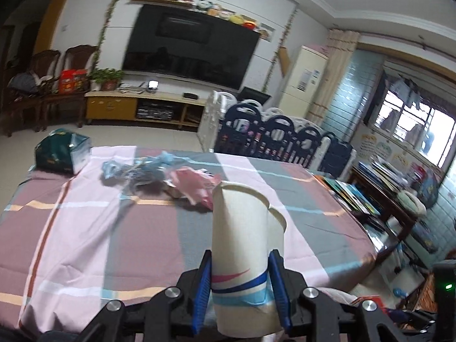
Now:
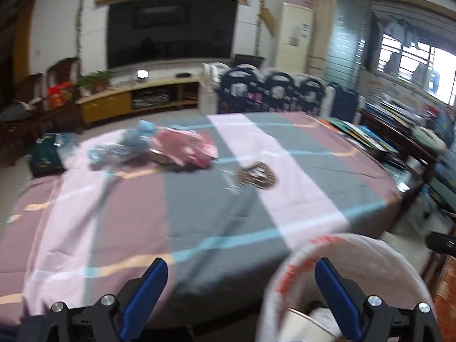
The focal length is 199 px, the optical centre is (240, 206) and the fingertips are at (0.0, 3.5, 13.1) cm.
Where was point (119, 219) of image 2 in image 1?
[134, 246]
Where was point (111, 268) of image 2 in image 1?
[128, 294]
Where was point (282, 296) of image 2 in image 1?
[275, 334]
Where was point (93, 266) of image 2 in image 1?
[107, 289]
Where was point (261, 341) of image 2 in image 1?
out of view
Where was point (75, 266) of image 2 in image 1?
[89, 285]
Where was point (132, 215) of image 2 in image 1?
[147, 245]
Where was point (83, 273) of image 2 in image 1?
[99, 295]
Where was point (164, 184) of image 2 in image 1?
[176, 220]
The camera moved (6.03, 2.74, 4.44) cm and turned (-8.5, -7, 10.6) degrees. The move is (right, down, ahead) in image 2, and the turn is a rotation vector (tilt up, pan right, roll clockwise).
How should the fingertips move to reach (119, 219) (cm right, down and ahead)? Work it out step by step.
In image 1: (134, 246)
Lens distortion: too large to triangulate
Depth ≈ 25.8 cm
Right of the camera ≈ -18.1 cm
Down from the camera ≈ 1.9 cm
From the fingertips = (right, down, depth) − fingertips = (-18.1, 1.9, 25.8) − (0.0, 3.5, 13.1) = (-18.1, -1.6, 12.7) cm
Would the fingertips close on that exact spot? no
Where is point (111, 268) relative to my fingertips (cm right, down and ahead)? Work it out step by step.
In image 1: (128, 294)
Lens distortion: too large to triangulate
Depth ≈ 19.5 cm
Right of the camera ≈ -15.6 cm
Down from the camera ≈ 7.5 cm
From the fingertips = (right, down, depth) − fingertips = (-15.6, 7.5, 19.5) − (0.0, 3.5, 13.1) = (-15.6, 4.0, 6.4) cm
Would the fingertips close on that exact spot? no
